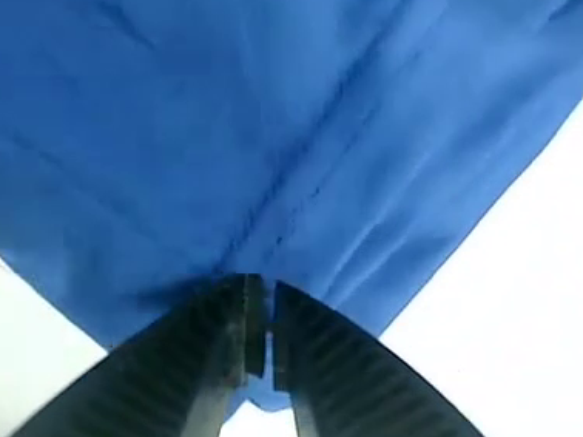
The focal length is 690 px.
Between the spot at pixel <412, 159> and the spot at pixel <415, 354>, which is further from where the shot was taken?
spot at pixel <415, 354>
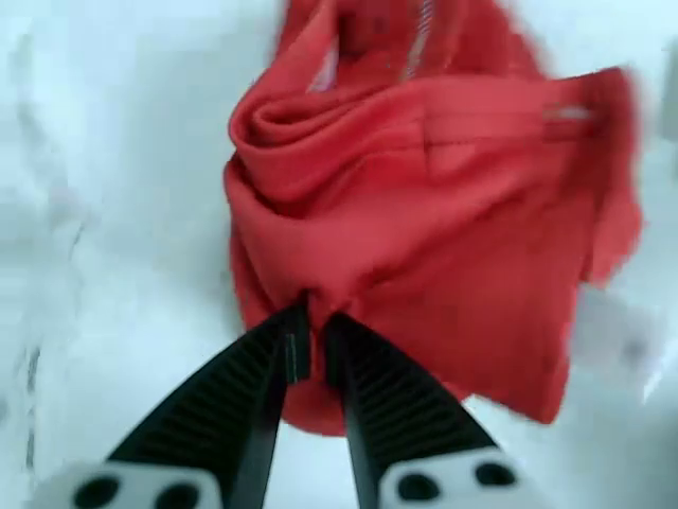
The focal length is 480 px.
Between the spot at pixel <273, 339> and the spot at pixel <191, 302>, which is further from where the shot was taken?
spot at pixel <191, 302>
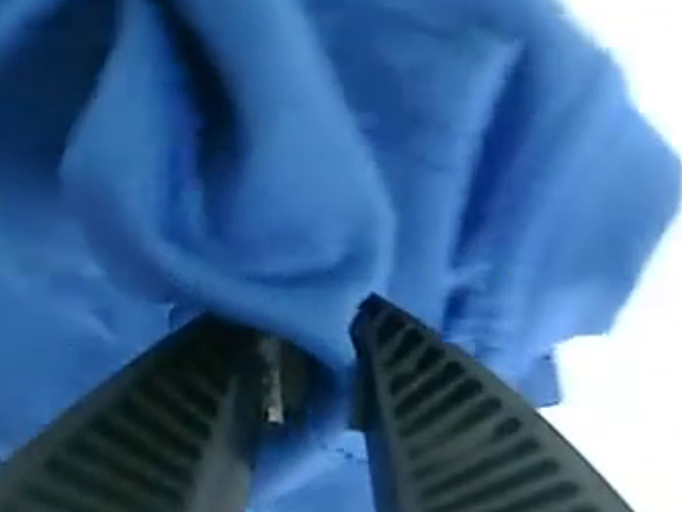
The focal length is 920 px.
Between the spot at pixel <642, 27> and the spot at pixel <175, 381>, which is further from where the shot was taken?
spot at pixel <642, 27>
